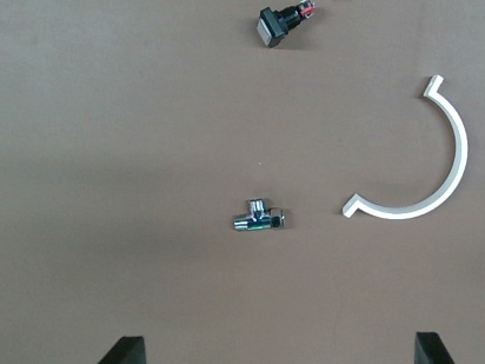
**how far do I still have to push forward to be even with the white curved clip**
About 0.374 metres.

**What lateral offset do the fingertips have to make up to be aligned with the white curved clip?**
0.154 metres right.

